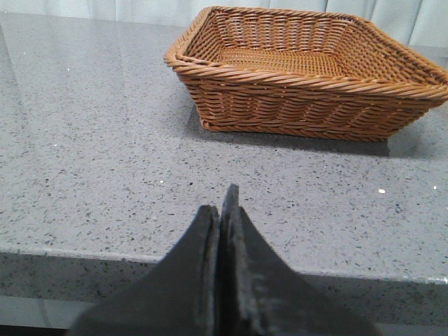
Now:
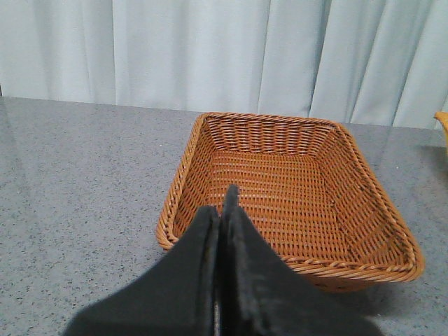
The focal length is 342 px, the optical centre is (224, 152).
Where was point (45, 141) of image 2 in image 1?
[41, 39]
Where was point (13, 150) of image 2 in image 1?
[8, 43]
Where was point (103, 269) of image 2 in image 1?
[105, 118]
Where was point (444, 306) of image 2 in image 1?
out of view
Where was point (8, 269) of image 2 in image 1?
[1, 115]
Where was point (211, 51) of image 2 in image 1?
out of view
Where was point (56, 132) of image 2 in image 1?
[53, 34]
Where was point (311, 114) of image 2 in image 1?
hidden
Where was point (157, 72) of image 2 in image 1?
out of view
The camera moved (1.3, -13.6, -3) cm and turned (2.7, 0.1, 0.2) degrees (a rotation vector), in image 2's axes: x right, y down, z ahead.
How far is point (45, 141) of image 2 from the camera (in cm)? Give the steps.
In image 1: (41, 39)
Lens distortion: small
Without the rotation = (41, 39) rotated by (-2.7, -0.1, -0.2) degrees = (42, 57)
Disparity in y = 57 - 141 = -84 px
Pixels from centre = 57 - 152 = -95 px
Depth = (focal length * move down - pixels from centre * move ahead) / disparity = (342 * (-13.6) - (-95) * (-3)) / (-84) = (-4651.2 - 285) / (-84) = -4936.2 / (-84) = 58.8 cm
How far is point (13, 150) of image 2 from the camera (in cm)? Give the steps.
In image 1: (8, 43)
Lens distortion: small
Without the rotation = (8, 43) rotated by (-2.7, -0.1, -0.2) degrees = (10, 61)
Disparity in y = 61 - 150 = -89 px
Pixels from centre = 61 - 152 = -91 px
Depth = (focal length * move down - pixels from centre * move ahead) / disparity = (342 * (-13.6) - (-91) * (-3)) / (-89) = (-4651.2 - 273) / (-89) = -4924.2 / (-89) = 55.3 cm
